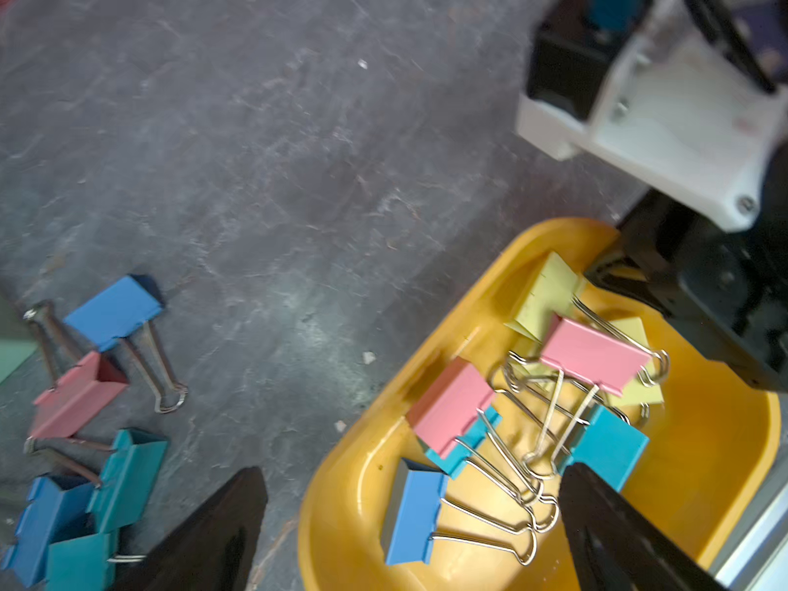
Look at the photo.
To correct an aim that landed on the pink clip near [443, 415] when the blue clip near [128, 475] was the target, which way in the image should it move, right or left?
Left.

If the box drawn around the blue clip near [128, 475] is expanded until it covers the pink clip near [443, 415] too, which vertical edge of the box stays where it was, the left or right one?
Left.

